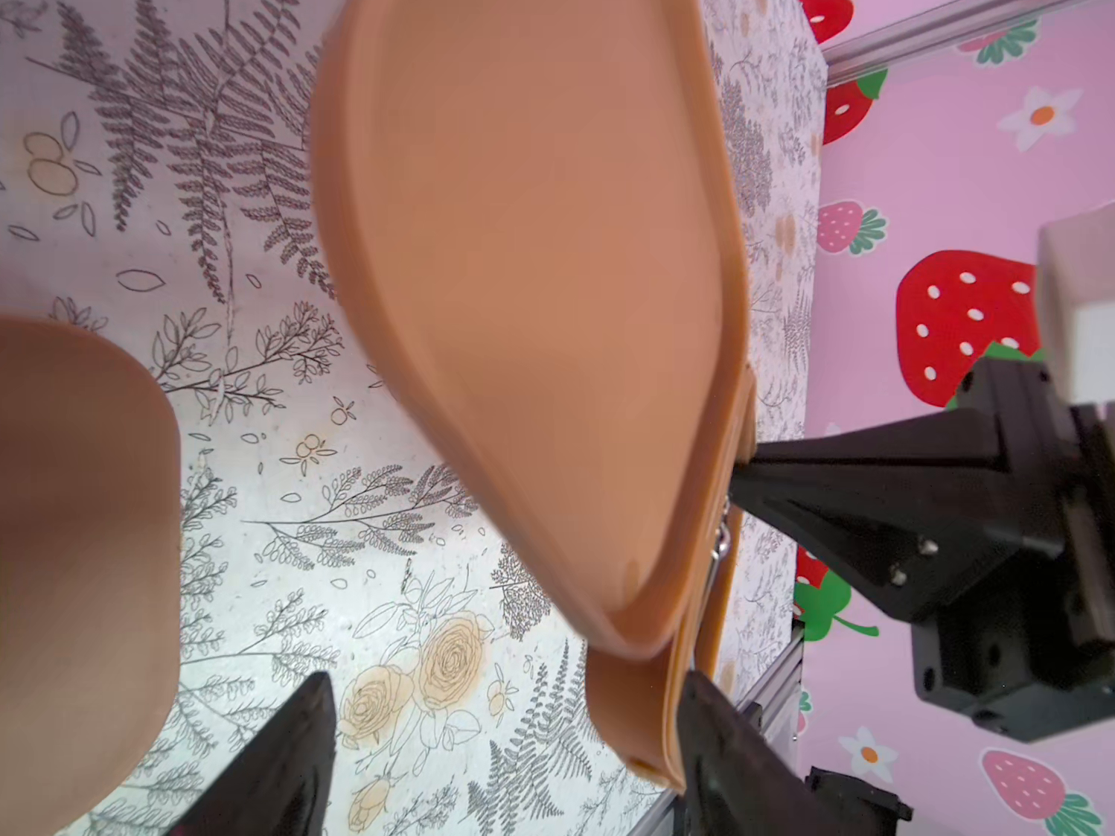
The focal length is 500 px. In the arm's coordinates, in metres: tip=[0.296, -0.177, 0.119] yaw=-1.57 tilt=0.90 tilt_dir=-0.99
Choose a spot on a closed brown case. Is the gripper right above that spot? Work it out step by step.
Closed brown case: at (72, 484)
Where the gripper would land: (290, 563)
Gap right in the picture ≈ -0.056 m
Gap up in the picture ≈ 0.035 m
Picture right, in the arm's axes = (cos(yaw), sin(yaw)) = (cos(-1.57), sin(-1.57)) = (0.001, -1.000)
Picture up, in the arm's axes = (-sin(yaw), cos(yaw)) = (1.000, 0.001)
Move = gap right * picture right + gap up * picture up = -0.056 * (0.001, -1.000) + 0.035 * (1.000, 0.001) = (0.035, 0.056) m
New position = tip + move = (0.296, -0.177) + (0.035, 0.056) = (0.331, -0.121) m
Length of the move = sqrt(0.035^2 + 0.056^2) = 0.066 m
Lined up (within 0.02 m)? 0.066 >= 0.02, so no
